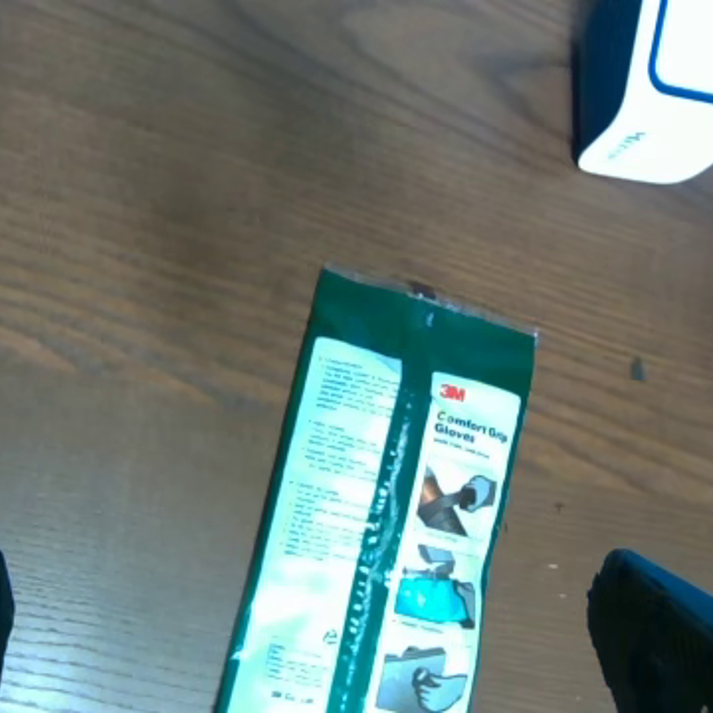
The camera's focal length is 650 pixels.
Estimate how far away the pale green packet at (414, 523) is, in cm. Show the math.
Physical span ≈ 13.2 cm
Endpoints: (271, 489), (493, 542)
Span in pixels = √((493 - 271)² + (542 - 489)²) = 228 px
Depth = focal length × physical span / span in pixels = 650 × 13.2 / 228 = 37.6 cm
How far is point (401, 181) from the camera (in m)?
0.397
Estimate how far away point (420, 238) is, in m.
0.394
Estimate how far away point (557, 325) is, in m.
0.408
